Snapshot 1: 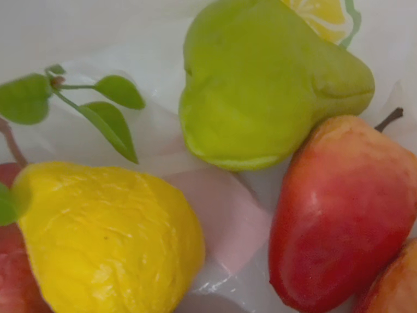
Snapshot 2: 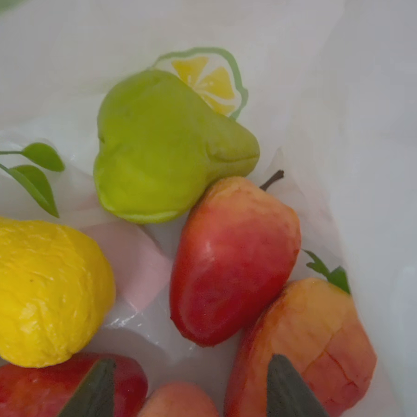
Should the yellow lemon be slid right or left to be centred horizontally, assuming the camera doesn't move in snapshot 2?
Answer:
right
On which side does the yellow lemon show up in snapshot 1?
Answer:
left
